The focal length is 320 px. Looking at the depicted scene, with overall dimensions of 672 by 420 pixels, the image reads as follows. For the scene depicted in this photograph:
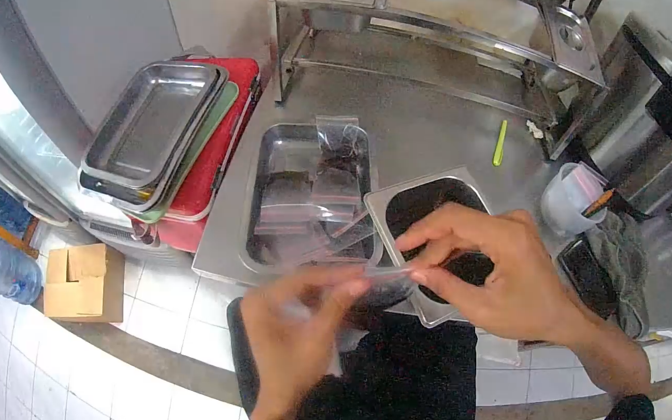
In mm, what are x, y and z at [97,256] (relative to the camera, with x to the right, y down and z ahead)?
(-1044, 198, 1092)

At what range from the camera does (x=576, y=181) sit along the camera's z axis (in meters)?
0.451

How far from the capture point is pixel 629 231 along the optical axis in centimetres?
47.4

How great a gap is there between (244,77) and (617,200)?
853 millimetres

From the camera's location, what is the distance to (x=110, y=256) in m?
1.190

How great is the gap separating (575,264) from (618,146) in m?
0.293

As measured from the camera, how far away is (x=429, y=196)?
40.0 cm

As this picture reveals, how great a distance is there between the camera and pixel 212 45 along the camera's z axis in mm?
722

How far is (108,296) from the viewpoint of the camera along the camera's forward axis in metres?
1.187

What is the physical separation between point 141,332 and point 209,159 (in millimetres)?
1117

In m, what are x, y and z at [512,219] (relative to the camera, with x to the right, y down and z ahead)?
(0.107, 0.006, 0.172)

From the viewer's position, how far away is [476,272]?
7.67 inches

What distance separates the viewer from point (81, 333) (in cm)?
117.6

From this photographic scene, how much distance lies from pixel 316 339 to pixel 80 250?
1.427 m

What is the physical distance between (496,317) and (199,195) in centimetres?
48.2

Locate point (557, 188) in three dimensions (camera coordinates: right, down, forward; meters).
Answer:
(0.392, -0.040, 0.465)

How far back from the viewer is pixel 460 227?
0.177 metres
